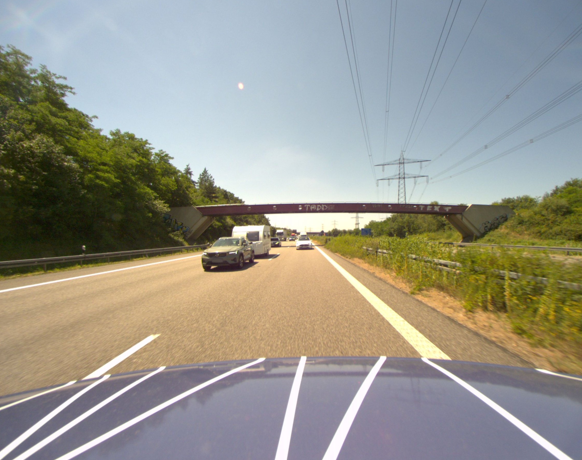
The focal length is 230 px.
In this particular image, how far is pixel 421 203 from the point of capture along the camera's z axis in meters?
35.9

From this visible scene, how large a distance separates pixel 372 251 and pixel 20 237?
2354 cm

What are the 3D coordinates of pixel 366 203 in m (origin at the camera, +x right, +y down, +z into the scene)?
(11.89, -4.14, 36.22)

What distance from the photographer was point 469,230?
37.0m

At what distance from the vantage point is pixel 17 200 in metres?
16.3

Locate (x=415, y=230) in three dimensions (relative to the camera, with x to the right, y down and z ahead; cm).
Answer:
(3524, 31, 6420)

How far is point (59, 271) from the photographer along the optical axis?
14203mm

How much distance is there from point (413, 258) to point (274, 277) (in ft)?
17.3

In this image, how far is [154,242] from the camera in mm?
29825

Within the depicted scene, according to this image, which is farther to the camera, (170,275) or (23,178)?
(23,178)

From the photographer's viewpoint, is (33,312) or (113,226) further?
(113,226)

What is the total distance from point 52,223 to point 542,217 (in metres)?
53.2

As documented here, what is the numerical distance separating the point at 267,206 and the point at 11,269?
91.6 ft

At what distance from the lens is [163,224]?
120 feet

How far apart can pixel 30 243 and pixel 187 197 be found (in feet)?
93.6

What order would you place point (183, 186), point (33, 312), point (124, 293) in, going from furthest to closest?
point (183, 186) → point (124, 293) → point (33, 312)

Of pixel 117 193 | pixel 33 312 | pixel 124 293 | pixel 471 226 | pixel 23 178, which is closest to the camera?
pixel 33 312

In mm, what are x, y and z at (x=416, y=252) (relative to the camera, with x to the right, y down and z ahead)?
(4508, 815, 8084)

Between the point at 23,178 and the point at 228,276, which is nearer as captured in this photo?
the point at 228,276

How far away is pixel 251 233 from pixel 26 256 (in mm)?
13871

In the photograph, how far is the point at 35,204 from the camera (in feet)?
55.8

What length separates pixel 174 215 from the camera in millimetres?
37825

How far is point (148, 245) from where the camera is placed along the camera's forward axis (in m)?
28.1
